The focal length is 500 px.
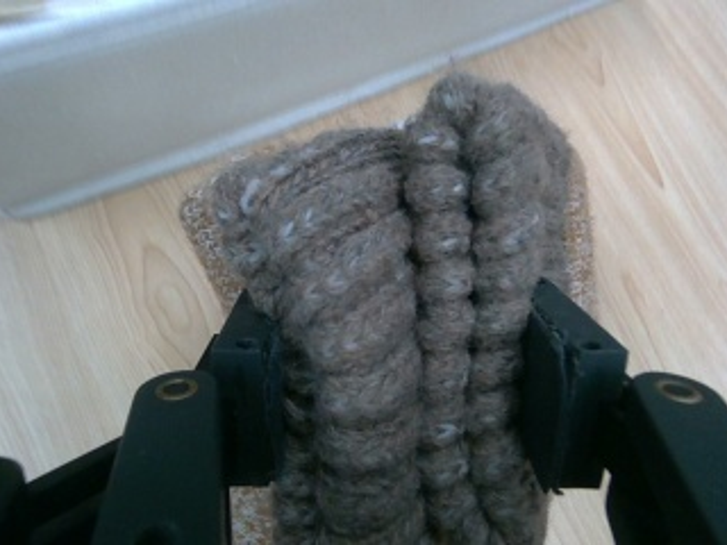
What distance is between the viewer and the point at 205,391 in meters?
0.067

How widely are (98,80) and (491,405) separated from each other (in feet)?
0.544

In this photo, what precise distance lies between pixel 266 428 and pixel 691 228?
30.6 cm

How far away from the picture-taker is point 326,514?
0.081 metres

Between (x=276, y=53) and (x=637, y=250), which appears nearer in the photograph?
(x=276, y=53)

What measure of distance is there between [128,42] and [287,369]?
133 mm

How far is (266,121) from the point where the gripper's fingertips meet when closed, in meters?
0.166

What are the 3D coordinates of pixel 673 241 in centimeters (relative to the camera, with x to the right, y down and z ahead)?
(18.0, -1.8, 28.9)

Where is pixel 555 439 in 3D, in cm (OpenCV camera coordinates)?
(2.9, 2.5, 7.5)

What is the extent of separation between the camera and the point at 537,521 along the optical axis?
0.089 meters

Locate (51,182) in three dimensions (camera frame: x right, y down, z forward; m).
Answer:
(-0.136, -0.039, 0.211)

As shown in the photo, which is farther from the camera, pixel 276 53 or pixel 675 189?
pixel 675 189

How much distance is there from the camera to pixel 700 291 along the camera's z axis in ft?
0.939

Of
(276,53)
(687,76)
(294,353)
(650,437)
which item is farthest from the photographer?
(687,76)

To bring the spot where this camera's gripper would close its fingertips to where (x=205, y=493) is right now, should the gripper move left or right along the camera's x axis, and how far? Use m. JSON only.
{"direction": "left", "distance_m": 0.022}

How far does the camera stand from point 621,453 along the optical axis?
70 millimetres

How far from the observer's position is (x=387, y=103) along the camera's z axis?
0.892 ft

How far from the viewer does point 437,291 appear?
0.082 m

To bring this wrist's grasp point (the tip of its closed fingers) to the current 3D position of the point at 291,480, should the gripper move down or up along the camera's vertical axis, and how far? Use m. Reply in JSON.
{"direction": "down", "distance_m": 0.029}

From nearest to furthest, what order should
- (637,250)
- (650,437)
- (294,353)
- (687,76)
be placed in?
1. (650,437)
2. (294,353)
3. (637,250)
4. (687,76)

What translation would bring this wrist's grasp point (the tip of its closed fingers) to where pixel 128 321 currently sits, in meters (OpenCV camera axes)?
(-0.115, 0.016, 0.113)

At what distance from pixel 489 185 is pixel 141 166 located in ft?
0.652

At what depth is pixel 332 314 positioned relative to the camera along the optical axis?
76 mm

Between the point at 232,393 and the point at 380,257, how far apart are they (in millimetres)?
31

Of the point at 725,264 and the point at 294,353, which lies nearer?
the point at 294,353

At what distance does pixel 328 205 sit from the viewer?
79 mm

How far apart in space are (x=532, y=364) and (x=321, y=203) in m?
0.044
